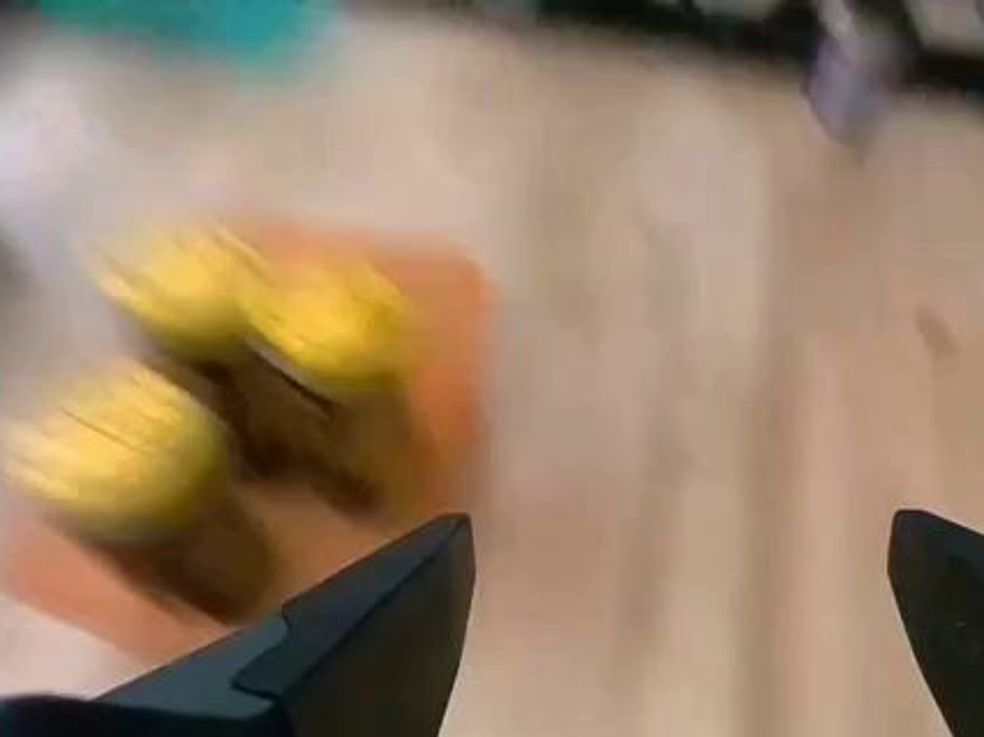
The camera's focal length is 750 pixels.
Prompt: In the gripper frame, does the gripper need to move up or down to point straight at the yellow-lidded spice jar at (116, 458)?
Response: down

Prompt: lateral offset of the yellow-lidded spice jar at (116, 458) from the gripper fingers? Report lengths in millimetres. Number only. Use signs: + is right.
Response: -151

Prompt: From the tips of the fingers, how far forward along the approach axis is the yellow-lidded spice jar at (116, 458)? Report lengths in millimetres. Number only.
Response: 102

